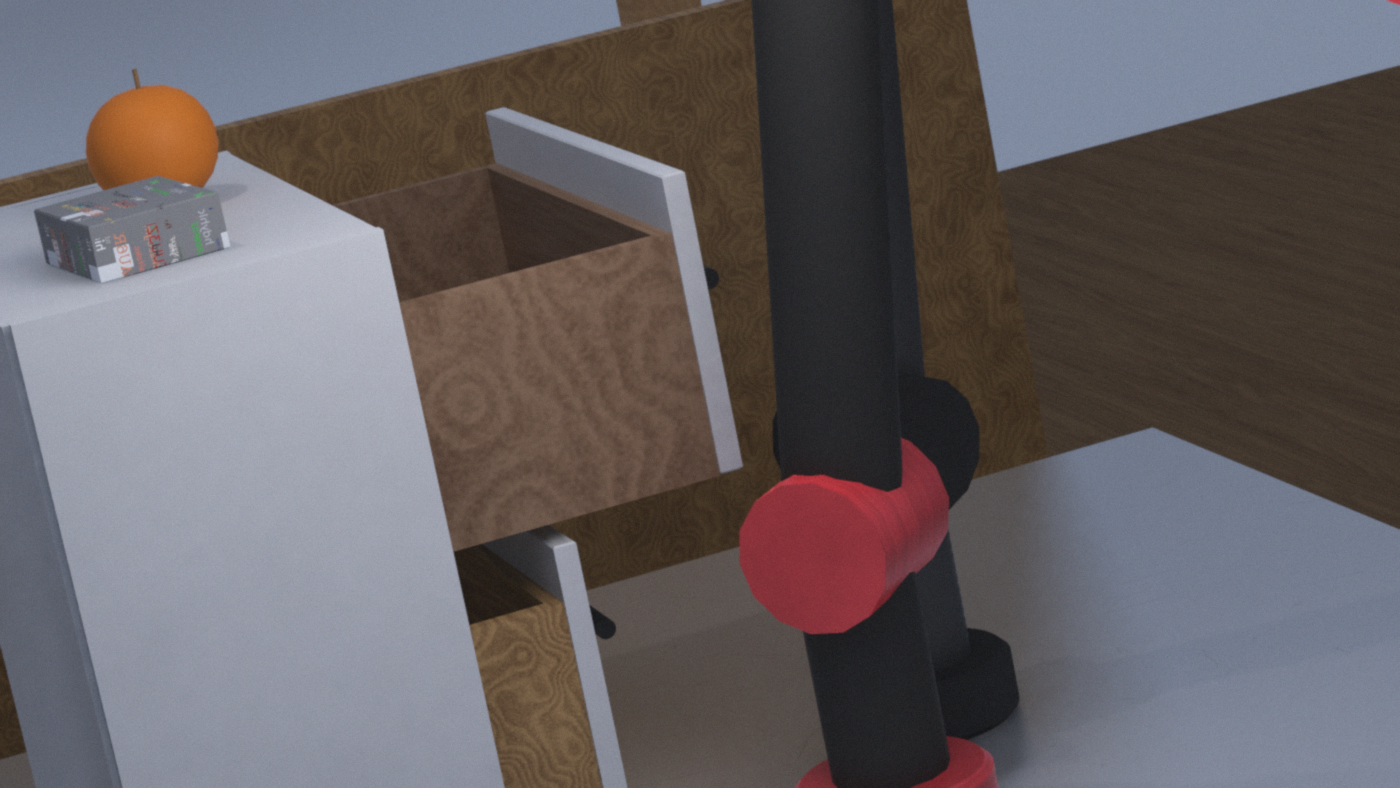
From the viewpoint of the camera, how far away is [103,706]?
1.897m

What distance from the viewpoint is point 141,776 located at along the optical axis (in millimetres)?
1909

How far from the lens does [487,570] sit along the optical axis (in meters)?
2.084

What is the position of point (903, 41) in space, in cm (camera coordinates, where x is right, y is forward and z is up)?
(13.8, 271.4, 23.8)

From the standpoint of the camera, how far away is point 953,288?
275.7 centimetres

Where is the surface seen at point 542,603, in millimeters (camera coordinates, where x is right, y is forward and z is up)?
(-78, 1990, -104)

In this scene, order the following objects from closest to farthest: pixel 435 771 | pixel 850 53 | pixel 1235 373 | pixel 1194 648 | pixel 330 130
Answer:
pixel 850 53 → pixel 435 771 → pixel 1194 648 → pixel 330 130 → pixel 1235 373

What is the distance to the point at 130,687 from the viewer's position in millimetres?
1900

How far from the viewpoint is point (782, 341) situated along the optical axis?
6.161 feet

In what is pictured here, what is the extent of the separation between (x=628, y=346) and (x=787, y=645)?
36.9 cm

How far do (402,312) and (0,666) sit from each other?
753mm

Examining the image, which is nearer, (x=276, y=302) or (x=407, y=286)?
(x=276, y=302)

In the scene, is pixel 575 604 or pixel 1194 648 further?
pixel 1194 648

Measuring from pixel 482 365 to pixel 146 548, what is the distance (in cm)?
18.7

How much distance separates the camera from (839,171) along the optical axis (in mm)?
1841

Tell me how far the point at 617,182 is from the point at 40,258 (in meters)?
0.292

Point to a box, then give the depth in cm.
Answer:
(132,229), 191.2 cm

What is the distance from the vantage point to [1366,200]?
6353 mm
